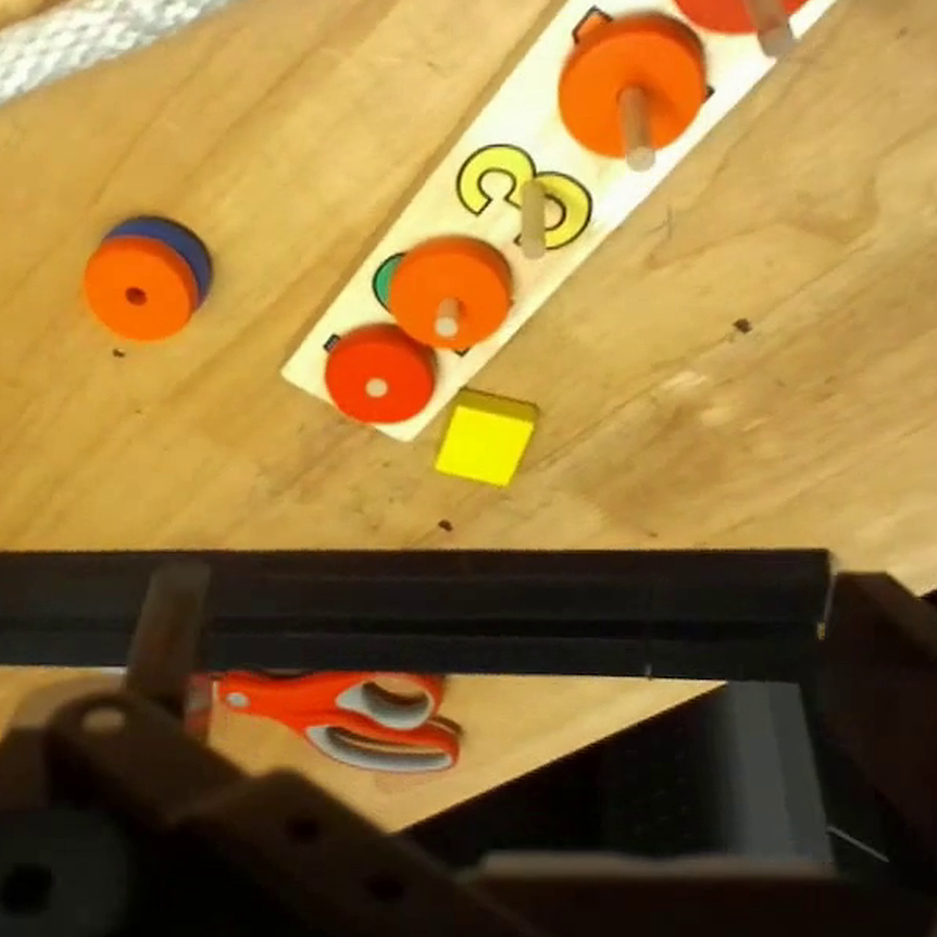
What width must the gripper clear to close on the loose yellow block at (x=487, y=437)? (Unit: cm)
Probably around 2.9 centimetres.
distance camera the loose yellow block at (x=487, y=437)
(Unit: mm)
About 402 millimetres.
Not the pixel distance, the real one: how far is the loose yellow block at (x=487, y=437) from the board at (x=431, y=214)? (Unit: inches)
~3.7 inches
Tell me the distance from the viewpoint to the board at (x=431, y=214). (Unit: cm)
Depth: 34.1 centimetres.
